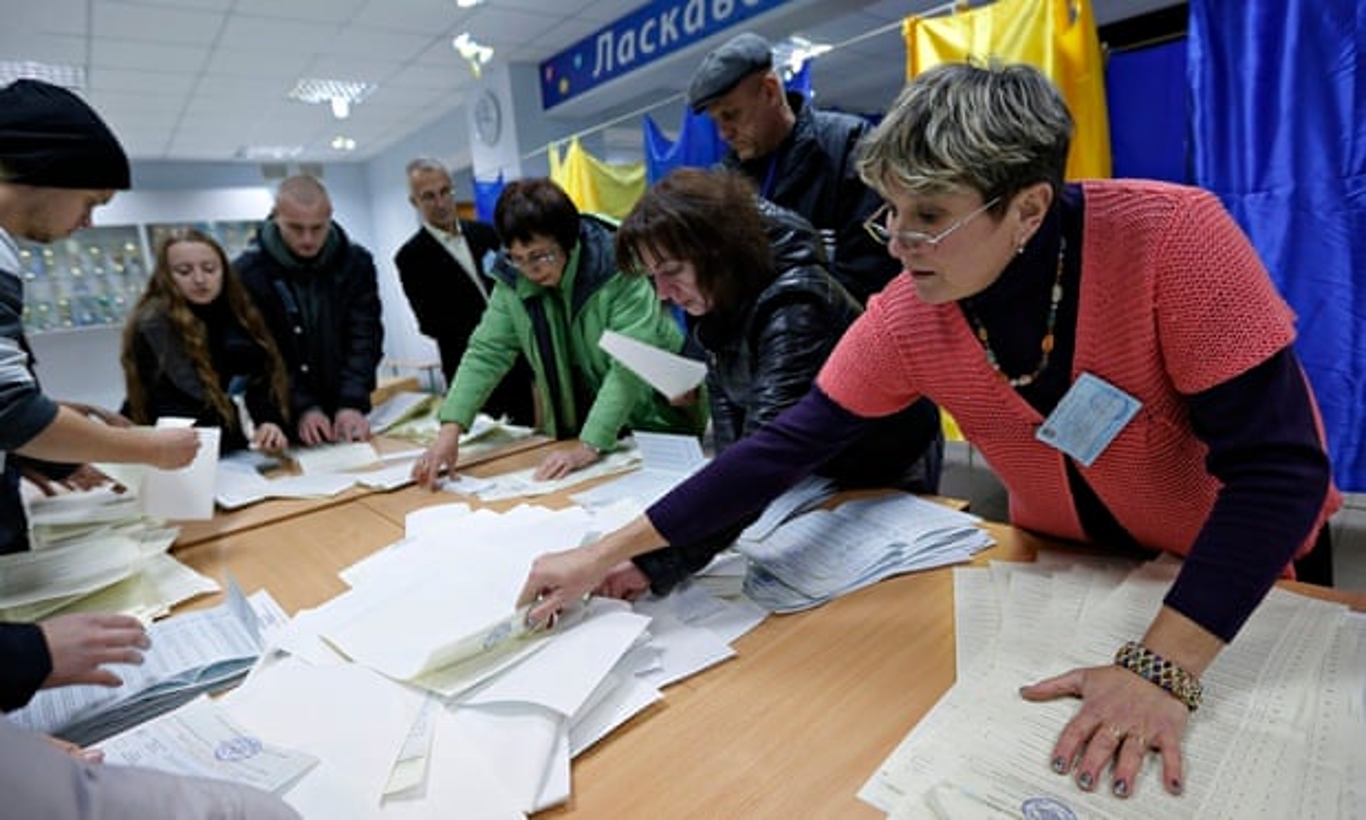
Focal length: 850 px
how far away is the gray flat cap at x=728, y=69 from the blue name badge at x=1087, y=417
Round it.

1.3 m

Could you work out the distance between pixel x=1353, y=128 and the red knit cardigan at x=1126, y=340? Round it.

1.7 m

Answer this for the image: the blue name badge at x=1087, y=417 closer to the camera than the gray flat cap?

yep

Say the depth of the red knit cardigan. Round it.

0.9 m

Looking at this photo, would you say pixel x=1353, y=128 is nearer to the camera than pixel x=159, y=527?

nope

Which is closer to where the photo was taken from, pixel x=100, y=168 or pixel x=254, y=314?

pixel x=100, y=168

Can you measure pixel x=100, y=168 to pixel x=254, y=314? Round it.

0.9 m

